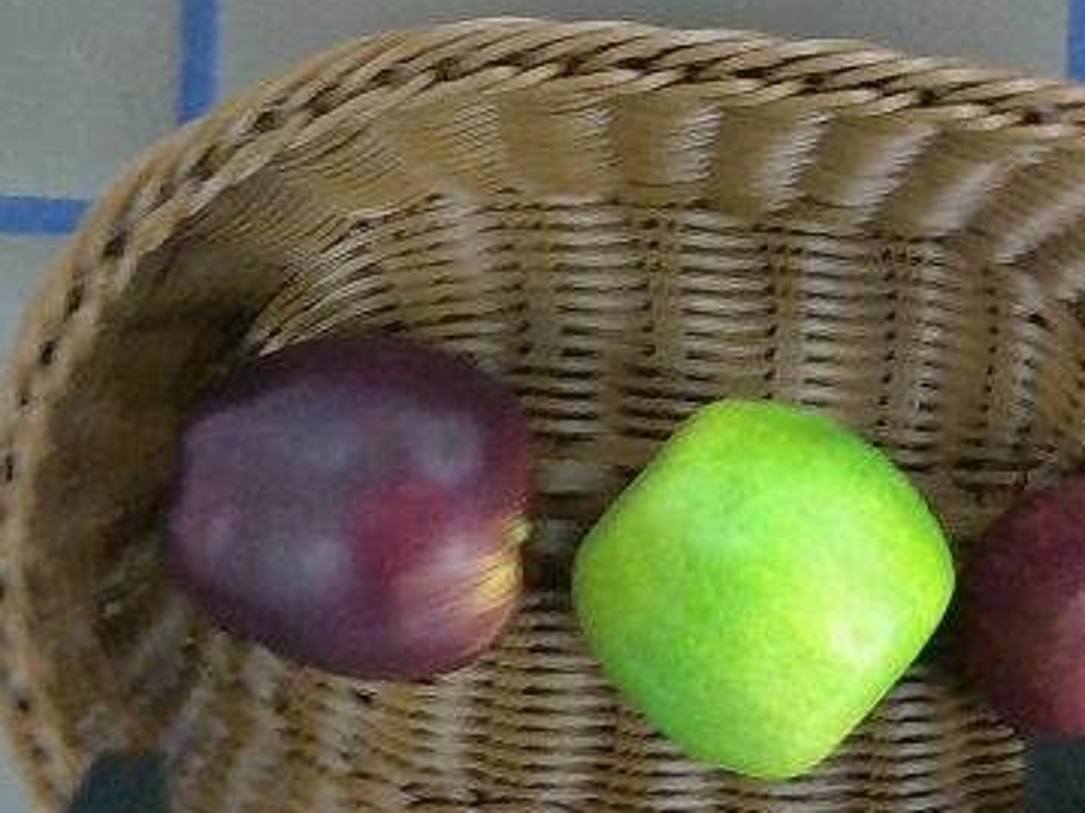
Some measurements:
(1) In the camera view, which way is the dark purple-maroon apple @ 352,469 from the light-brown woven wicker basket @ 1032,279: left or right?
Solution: left
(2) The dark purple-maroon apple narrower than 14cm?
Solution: yep
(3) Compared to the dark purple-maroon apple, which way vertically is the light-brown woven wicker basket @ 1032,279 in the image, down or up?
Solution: up
